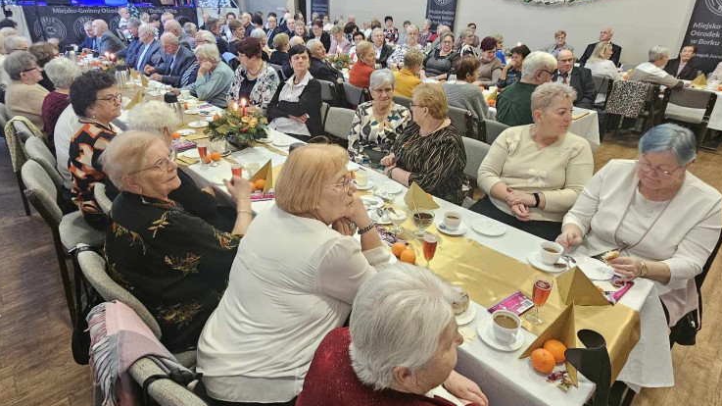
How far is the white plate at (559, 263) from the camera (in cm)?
166.4
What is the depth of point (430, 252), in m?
1.582
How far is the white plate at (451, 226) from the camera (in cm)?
188.7
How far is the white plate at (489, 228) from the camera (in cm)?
191.4
